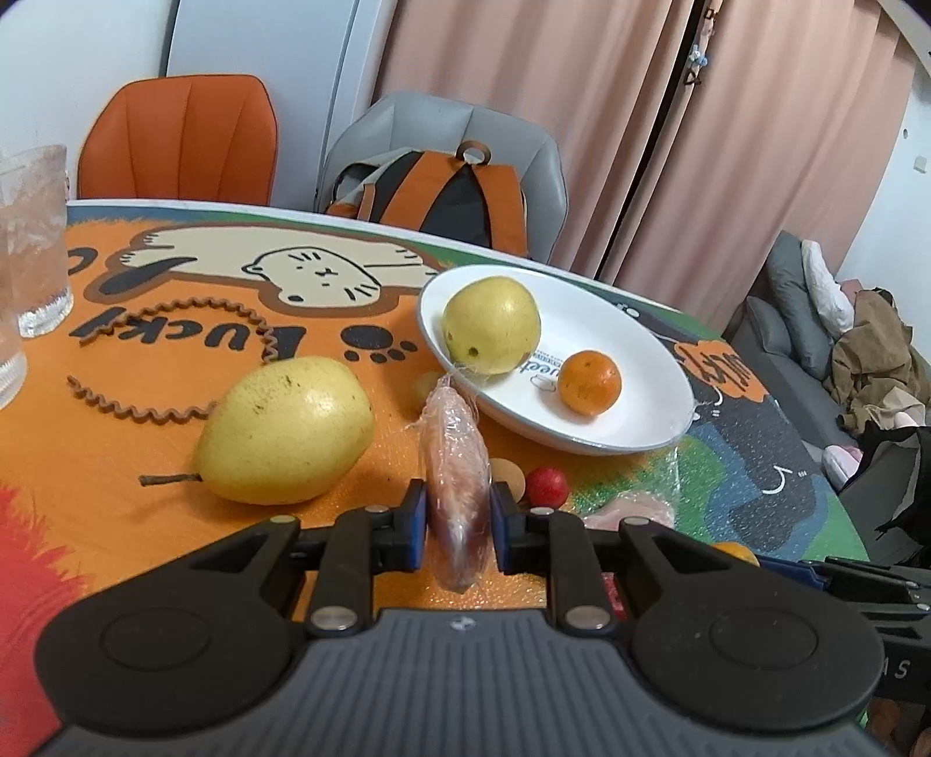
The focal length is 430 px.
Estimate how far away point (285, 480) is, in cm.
15.6
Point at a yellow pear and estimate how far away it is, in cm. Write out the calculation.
Pixel: (493, 316)
Endpoints: (445, 342), (538, 311)
Apparent size = √((538 − 445)² + (342 − 311)²) = 98 px
True size ≈ 6.2 cm
Distance from the camera = focal length × true size ÷ apparent size = 430 × 6.2 ÷ 98 = 27.2 cm
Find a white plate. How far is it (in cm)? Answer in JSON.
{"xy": [651, 413], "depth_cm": 28.3}
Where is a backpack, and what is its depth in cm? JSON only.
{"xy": [444, 195], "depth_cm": 68.9}
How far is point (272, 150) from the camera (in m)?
0.773
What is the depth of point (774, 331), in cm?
160.1
